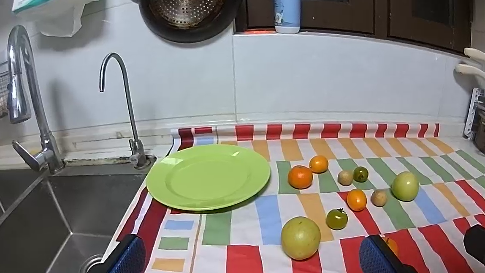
Input: How wide does the large yellow-green fruit located at 301,234 measure? A rough figure will do. Tell me briefly.
Output: 5 centimetres wide.
Input: Which is closer to where the photo was taken from, the green apple located at 406,185 or the green plate located at 207,177? Tell me briefly.
Output: The green apple, by the look of it.
